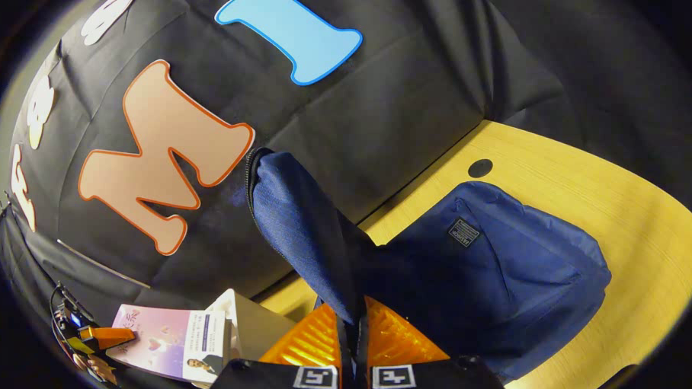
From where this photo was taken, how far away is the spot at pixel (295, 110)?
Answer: 361 mm.
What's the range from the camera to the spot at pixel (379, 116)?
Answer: 396 mm.
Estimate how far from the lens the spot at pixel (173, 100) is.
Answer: 292 mm.
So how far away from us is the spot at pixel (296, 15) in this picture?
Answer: 298 mm.
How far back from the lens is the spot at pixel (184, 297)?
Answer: 450 mm.
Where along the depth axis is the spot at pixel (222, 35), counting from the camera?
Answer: 286 mm.
